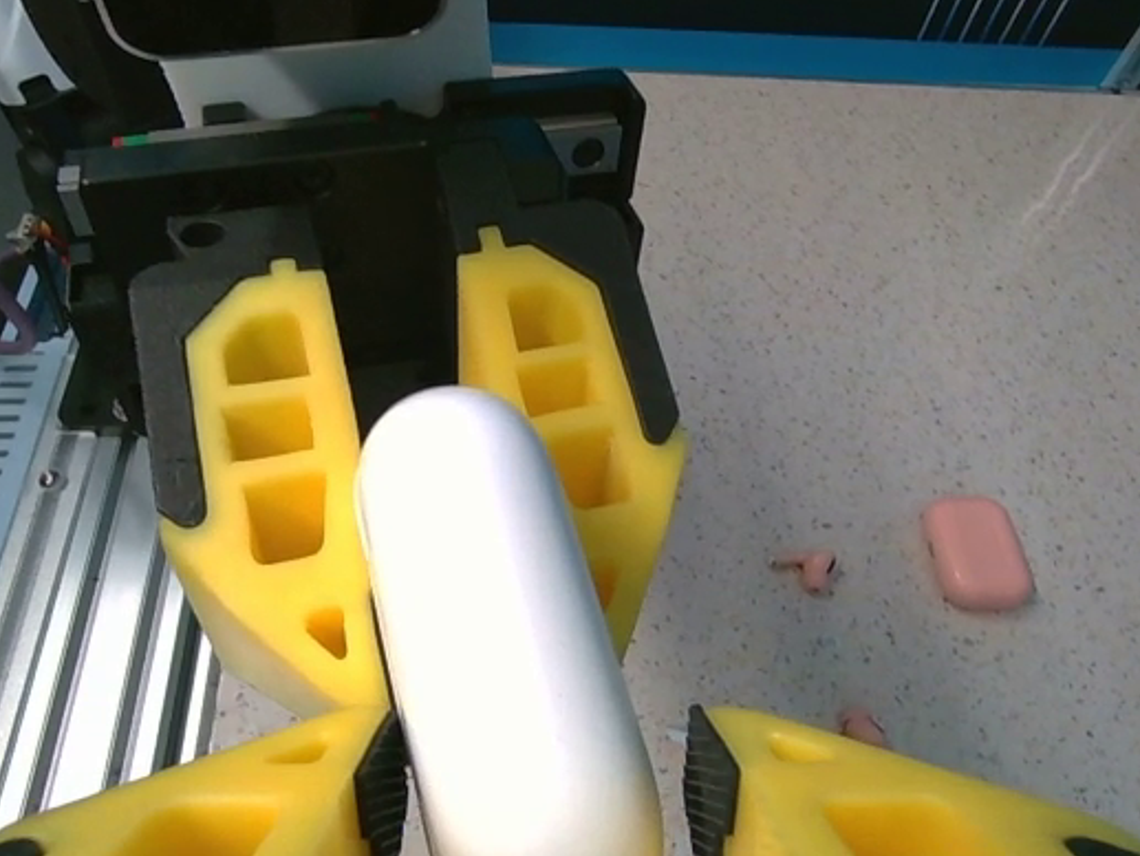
How far does the salmon pebble-shaped case lie from the point of view of this shot?
42.3 cm
What's the salmon pebble-shaped case's width?
4.5 cm
